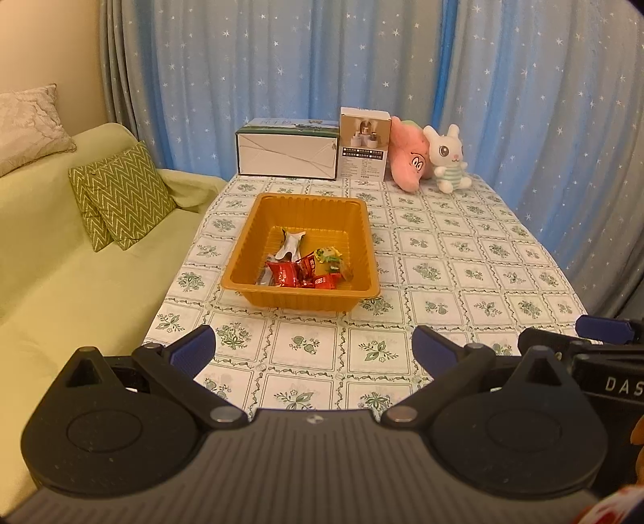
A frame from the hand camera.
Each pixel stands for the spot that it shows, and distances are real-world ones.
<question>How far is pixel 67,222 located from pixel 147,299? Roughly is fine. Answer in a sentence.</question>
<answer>It comes to 0.56 m.</answer>
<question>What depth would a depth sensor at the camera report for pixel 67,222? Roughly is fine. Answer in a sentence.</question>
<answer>I'd estimate 0.94 m.</answer>
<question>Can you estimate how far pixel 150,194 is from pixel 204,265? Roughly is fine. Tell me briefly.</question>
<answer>Estimated: 0.88 m.</answer>
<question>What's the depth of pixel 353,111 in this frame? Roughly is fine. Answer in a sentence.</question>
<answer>It's about 0.73 m away.</answer>
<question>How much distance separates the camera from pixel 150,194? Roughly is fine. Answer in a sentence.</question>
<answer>It's about 1.16 m away.</answer>
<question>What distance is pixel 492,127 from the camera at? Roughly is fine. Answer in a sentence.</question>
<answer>I'd estimate 0.85 m.</answer>
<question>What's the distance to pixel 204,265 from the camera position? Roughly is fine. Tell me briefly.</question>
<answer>Depth: 0.51 m.</answer>
